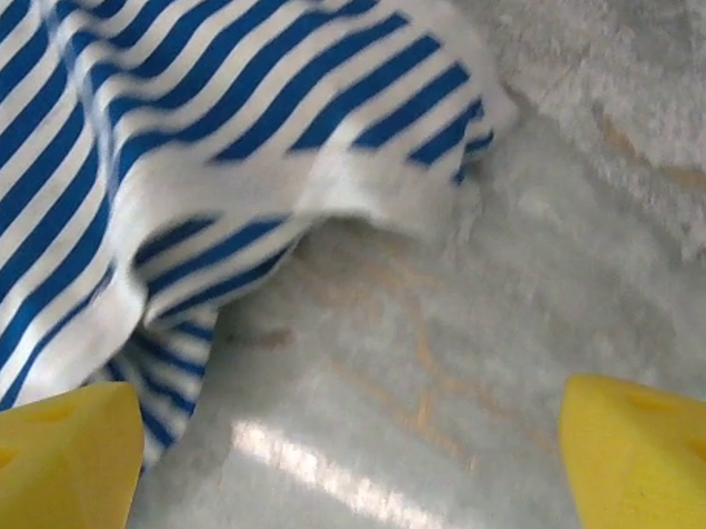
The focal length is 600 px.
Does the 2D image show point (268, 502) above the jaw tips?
No.
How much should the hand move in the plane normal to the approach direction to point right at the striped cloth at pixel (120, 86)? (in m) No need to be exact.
0.05 m to the left; 0.04 m up.
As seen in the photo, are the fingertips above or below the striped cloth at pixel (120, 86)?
Below.
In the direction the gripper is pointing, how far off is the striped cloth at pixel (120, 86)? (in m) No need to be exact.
0.05 m.
